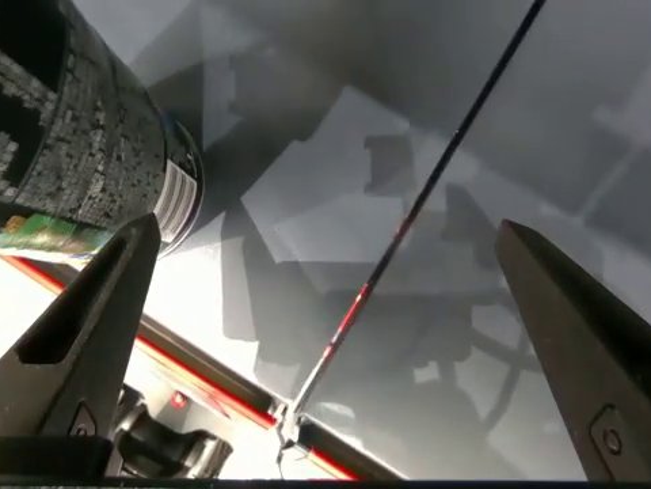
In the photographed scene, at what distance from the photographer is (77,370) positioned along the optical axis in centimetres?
7.2

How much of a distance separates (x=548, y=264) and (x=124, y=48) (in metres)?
0.193

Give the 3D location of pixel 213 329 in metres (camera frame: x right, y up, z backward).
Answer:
(-0.047, -0.035, -0.183)

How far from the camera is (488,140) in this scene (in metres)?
0.201

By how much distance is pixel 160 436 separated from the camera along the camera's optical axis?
3.009ft

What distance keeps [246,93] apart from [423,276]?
0.368ft

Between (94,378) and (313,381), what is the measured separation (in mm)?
115

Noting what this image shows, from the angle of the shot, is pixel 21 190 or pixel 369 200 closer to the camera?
pixel 21 190

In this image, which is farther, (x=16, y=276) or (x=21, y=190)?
(x=16, y=276)

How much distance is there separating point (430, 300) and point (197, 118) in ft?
0.422

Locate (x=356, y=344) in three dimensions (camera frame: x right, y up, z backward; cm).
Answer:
(1.3, -4.1, -18.6)

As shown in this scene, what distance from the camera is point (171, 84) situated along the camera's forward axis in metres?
0.194

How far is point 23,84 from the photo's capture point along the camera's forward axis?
7.5 centimetres

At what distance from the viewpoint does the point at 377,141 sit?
198 millimetres

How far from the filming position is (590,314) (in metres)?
0.088

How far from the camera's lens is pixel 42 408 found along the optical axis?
0.208ft

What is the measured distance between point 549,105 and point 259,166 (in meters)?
0.134

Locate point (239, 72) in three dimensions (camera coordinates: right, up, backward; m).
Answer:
(-0.039, 0.077, -0.197)

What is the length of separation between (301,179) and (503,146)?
0.299 ft

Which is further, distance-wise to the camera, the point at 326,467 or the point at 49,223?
the point at 326,467

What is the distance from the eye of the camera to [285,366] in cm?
18.3
